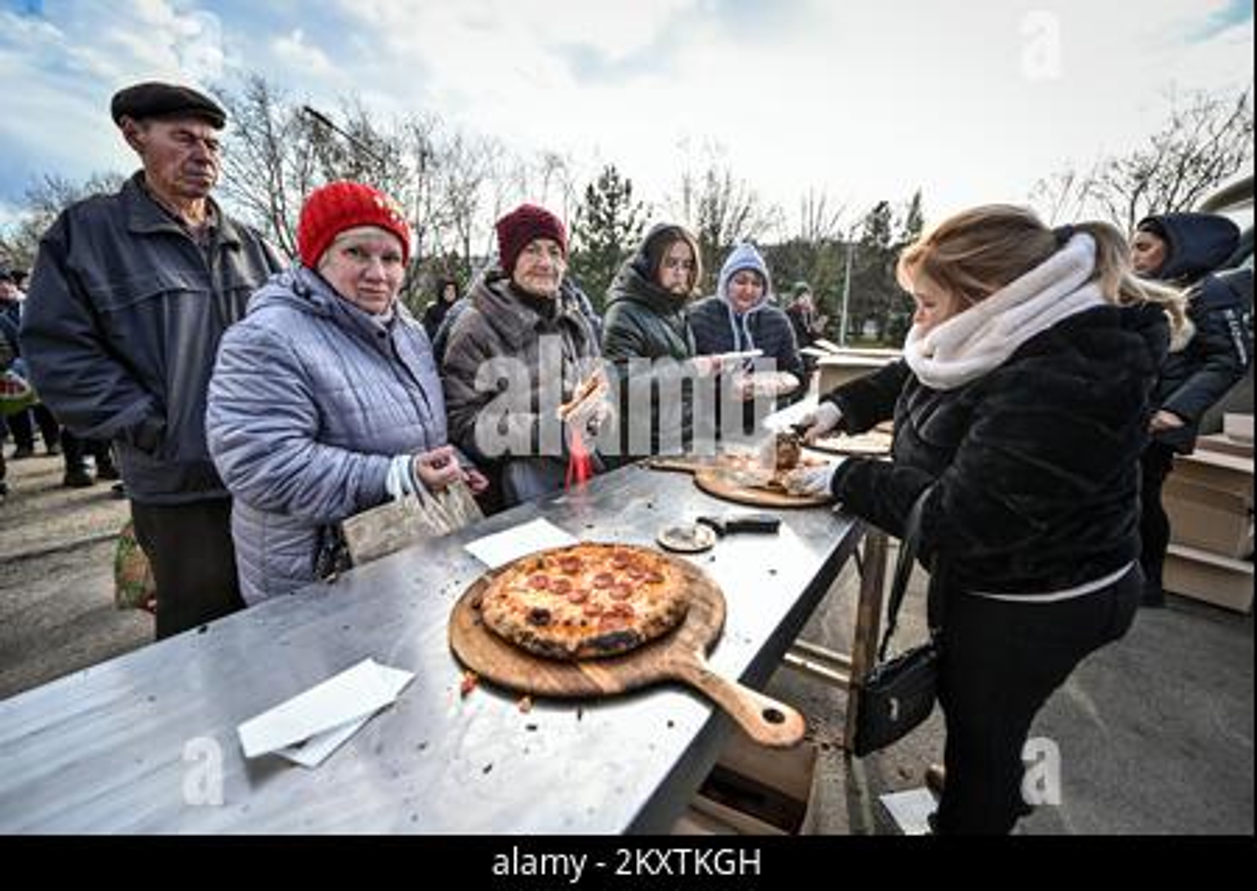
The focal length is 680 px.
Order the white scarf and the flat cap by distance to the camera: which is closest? white scarf
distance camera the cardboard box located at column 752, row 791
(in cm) 144.2
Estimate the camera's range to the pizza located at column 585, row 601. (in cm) 106.8
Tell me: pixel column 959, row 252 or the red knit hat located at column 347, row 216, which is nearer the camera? pixel column 959, row 252
